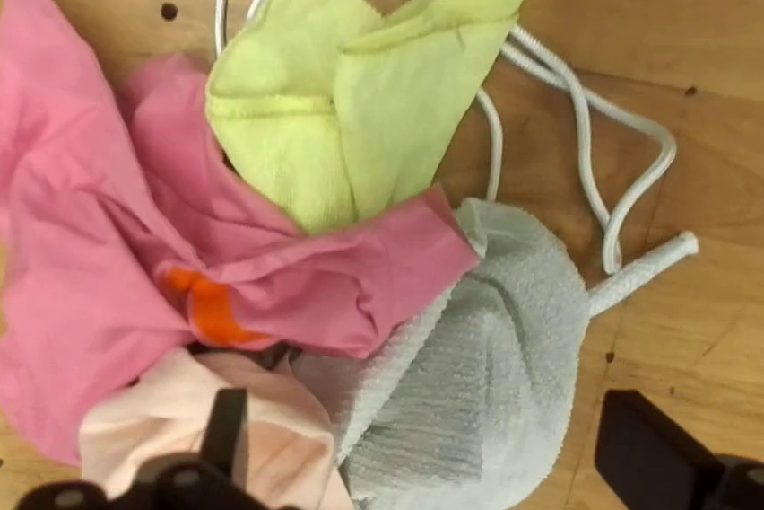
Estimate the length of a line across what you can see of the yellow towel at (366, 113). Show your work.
True span ≈ 12.9 cm
Opposite edges: (205, 113), (464, 113)
Span in pixels = 464 - 205 = 259 px
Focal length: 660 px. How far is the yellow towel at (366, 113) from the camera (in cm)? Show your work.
Depth = focal length · true span / span in pixels = 660 · 12.9 / 259 = 32.9 cm
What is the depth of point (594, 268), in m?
0.38
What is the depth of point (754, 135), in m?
0.36
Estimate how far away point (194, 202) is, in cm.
33.9
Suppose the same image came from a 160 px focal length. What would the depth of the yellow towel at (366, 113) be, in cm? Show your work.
Depth = focal length · true span / span in pixels = 160 · 12.9 / 259 = 8.0 cm
